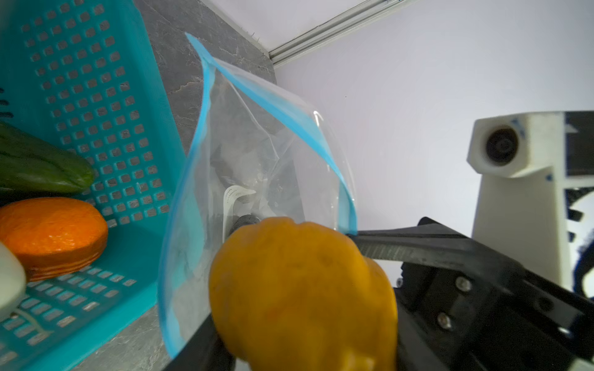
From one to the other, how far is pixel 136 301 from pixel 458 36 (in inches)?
29.94

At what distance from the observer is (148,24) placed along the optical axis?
0.942ft

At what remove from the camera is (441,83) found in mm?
553

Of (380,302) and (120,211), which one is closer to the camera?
(380,302)

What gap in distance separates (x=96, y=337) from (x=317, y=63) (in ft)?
2.314

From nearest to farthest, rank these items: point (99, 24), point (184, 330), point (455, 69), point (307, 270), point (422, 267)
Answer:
point (307, 270)
point (184, 330)
point (422, 267)
point (99, 24)
point (455, 69)

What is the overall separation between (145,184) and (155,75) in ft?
0.271

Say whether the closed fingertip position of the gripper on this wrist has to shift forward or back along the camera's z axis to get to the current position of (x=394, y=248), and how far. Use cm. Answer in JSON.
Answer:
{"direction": "forward", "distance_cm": 1.9}

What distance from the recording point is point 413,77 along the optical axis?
1.878 ft

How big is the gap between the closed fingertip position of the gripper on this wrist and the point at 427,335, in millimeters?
78

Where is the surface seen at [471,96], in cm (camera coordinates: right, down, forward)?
(43.8, -20.7, 53.7)

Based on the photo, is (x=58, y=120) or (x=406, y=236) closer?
(x=406, y=236)

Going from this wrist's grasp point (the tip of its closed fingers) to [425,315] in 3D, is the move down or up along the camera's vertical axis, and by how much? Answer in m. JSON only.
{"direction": "down", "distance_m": 0.022}

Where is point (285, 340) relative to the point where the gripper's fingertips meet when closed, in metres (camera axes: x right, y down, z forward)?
(-0.004, -0.010, -0.036)

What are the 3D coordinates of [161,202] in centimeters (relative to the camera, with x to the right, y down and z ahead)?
(-11.5, 1.6, 17.3)

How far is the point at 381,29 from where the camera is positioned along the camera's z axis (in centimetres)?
57.9

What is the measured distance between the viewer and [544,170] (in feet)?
0.347

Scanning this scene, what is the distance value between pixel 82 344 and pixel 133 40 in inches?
7.29

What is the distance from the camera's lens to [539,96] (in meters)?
0.492

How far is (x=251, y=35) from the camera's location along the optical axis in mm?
586

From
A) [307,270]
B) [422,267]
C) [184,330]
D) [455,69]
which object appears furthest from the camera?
[455,69]

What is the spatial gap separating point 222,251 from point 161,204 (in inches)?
5.07

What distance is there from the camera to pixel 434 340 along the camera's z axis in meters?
0.112

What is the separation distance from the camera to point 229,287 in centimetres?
6.8

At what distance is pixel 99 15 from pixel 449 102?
2.232ft

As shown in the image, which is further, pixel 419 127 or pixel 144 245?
pixel 419 127

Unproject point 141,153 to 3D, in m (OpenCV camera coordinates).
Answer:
(-0.129, -0.022, 0.169)
